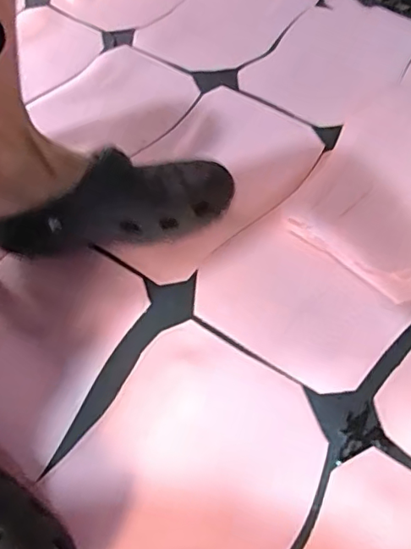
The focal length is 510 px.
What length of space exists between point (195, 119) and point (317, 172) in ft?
0.582

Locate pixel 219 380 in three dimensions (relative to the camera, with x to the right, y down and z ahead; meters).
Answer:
(0.013, 0.089, 0.440)

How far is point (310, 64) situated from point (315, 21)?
0.213 feet

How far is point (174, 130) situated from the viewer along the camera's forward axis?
2.074 ft

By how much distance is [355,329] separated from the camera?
0.442 metres

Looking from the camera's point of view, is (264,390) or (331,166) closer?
(264,390)

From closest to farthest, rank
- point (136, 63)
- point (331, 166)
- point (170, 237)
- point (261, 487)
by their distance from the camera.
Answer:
point (261, 487), point (170, 237), point (331, 166), point (136, 63)

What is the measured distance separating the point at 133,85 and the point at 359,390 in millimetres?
508

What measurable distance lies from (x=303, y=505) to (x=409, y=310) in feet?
0.610

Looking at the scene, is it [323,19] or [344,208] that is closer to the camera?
[344,208]

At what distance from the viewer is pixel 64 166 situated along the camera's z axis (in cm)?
47.0

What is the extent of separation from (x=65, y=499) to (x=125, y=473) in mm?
50

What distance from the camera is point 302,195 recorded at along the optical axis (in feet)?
1.765

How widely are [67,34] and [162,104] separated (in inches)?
10.01

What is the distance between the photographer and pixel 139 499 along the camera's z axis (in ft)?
1.354

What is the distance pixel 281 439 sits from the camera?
411 millimetres

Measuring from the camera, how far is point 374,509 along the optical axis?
0.370 metres

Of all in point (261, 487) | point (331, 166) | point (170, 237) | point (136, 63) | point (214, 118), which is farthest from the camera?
point (136, 63)

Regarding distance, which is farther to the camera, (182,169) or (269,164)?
(269,164)

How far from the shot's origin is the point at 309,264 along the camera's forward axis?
0.488 m

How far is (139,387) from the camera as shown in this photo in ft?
1.490

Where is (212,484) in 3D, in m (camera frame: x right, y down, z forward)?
(0.007, 0.159, 0.403)

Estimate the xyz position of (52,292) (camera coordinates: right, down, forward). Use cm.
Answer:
(-14.9, 1.6, 53.1)
